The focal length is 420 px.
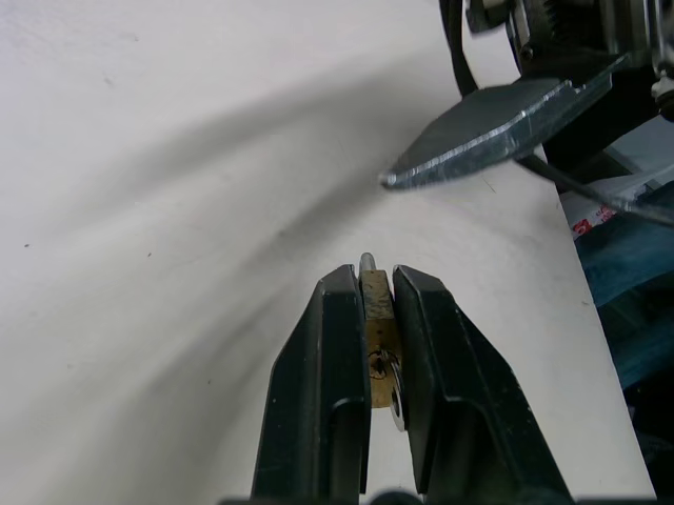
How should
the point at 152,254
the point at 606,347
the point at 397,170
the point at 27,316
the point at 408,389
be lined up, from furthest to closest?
the point at 606,347, the point at 152,254, the point at 27,316, the point at 397,170, the point at 408,389

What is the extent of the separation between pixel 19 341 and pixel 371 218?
153 millimetres

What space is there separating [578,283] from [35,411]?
285mm

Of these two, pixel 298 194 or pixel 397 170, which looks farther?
pixel 298 194

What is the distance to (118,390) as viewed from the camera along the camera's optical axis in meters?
0.12

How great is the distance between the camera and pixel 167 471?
0.12 meters

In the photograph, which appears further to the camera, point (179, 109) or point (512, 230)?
point (512, 230)

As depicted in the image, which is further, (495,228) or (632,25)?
(495,228)

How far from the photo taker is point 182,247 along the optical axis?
0.16 m

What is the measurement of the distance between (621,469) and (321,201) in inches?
7.51

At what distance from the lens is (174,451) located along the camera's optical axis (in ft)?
0.40

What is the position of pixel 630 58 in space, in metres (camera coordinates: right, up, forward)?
(0.082, 0.055, 0.115)

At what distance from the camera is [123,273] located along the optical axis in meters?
0.14

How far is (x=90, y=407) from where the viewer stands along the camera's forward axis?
4.62 inches

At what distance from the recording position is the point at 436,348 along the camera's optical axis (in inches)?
2.71

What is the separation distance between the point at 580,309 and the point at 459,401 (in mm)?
229

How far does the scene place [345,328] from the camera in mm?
72

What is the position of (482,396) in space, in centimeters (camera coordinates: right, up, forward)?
(2.2, -2.2, 6.3)

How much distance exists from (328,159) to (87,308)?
0.461 feet

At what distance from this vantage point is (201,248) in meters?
0.16

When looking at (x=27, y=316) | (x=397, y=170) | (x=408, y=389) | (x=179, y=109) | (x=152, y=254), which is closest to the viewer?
(x=408, y=389)

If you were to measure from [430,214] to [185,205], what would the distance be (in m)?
0.13

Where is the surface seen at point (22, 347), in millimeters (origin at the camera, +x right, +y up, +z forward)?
(-91, -27, 118)
